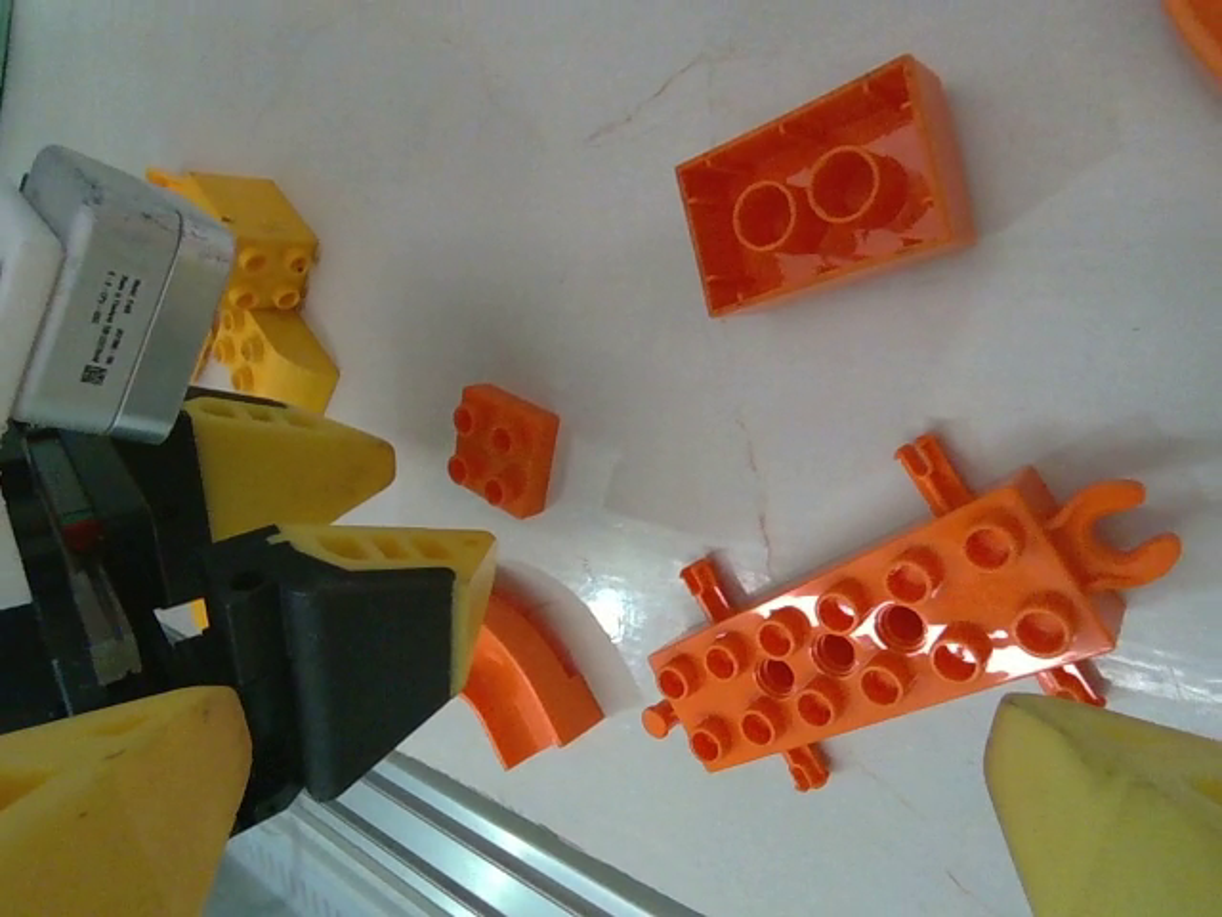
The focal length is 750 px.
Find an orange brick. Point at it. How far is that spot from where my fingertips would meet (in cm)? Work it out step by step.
Where the fingertips would meet: at (618, 726), depth: about 9.4 cm
Orange brick: at (506, 434), depth: about 21.6 cm
Forward = object depth - fingertip depth = 21.6 - 9.4 = 12.2 cm
Right of the fingertips: about -3.0 cm
Down from the fingertips: about -4.1 cm
Straight-line distance = sqrt(forward^2 + right^2 + down^2) = sqrt(12.2^2 + (-3.0)^2 + (-4.1)^2) = 13.2 cm
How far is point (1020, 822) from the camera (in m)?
0.088
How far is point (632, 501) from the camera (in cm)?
20.4
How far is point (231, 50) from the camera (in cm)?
28.7
